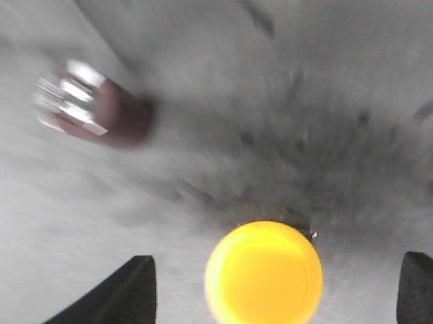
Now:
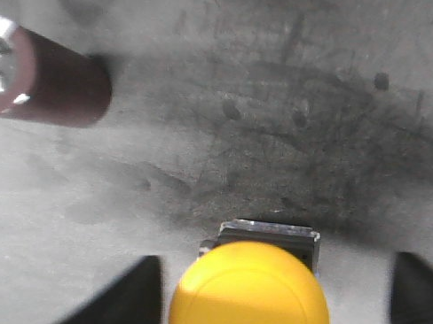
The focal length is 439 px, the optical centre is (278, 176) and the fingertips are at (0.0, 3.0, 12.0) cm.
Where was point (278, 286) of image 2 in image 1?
[287, 250]
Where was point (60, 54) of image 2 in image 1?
[126, 97]
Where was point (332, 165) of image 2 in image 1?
[326, 182]
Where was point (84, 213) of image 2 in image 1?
[127, 219]
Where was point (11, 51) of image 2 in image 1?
[101, 95]
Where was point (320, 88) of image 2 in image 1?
[317, 124]
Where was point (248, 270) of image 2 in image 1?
[266, 238]
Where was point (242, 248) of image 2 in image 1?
[261, 224]
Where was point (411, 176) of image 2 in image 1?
[388, 191]
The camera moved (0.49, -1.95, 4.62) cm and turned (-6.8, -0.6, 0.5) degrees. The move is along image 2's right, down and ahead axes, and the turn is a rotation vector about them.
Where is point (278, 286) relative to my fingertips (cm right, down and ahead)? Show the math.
Match in image 1: (287, 250)
Lens distortion: small
Without the rotation = (287, 250) rotated by (6.8, 0.6, -0.5) degrees = (292, 197)
Shift in y = 197 − 286 = -89 px
Pixels from centre = 197 − 176 = 21 px
Depth = (focal length × move down − pixels from centre × move ahead) / shift = (439 × (-1.95) − 21 × 4.62) / (-89) = (-856.05 − 97.02) / (-89) = -953.07 / (-89) = 10.7 cm
Right of the camera = (x − centre x) × depth / focal length = (278 − 278) × 10.7 / 439 = 0.0 cm
Down from the camera = (y − centre y) × depth / focal length = (286 − 176) × 10.7 / 439 = 2.7 cm
Offset = (right, down, depth) − fingertips = (0.0, 2.7, 10.7) − (0.0, 3.0, 12.0) = (0.0, -0.3, -1.3) cm
Between the fingers? yes
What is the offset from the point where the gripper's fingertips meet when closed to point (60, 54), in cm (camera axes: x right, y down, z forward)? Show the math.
Match in image 1: (126, 97)
Lens distortion: small
Without the rotation = (126, 97) rotated by (6.8, 0.6, -0.5) degrees = (126, 44)
Shift in x = 126 − 60 = 66 px
Pixels from centre = 126 − 278 = -152 px
Depth = (focal length × move right − pixels from centre × move ahead) / shift = (439 × 0.49 − (-152) × 4.62) / 66 = (215.11 − (-702.24)) / 66 = 917.35 / 66 = 13.9 cm
Right of the camera = (x − centre x) × depth / focal length = (60 − 278) × 13.9 / 439 = -6.9 cm
Down from the camera = (y − centre y) × depth / focal length = (54 − 176) × 13.9 / 439 = -3.9 cm
Offset = (right, down, depth) − fingertips = (-6.9, -3.9, 13.9) − (0.0, 3.0, 12.0) = (-6.9, -6.9, 1.9) cm
Between the fingers? no
